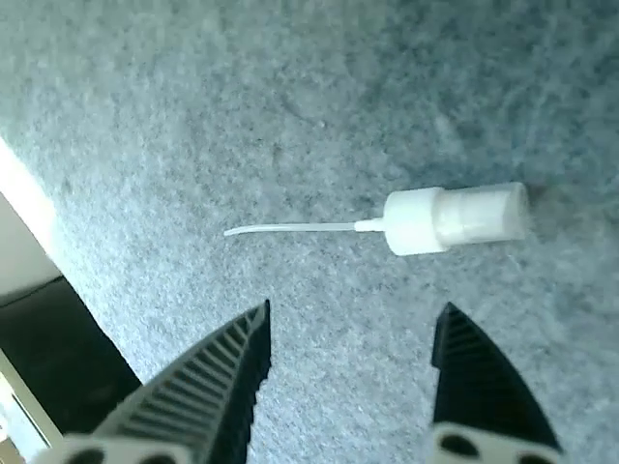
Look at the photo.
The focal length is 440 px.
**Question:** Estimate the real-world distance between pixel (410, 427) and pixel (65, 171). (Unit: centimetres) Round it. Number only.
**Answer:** 25

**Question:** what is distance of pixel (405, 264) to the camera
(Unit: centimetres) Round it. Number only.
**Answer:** 17

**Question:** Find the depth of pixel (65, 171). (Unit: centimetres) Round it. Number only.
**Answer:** 28

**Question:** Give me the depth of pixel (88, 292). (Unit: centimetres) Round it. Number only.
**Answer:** 33

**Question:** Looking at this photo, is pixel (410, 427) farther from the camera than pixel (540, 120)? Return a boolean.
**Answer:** true

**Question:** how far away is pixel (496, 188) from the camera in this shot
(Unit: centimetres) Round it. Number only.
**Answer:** 13

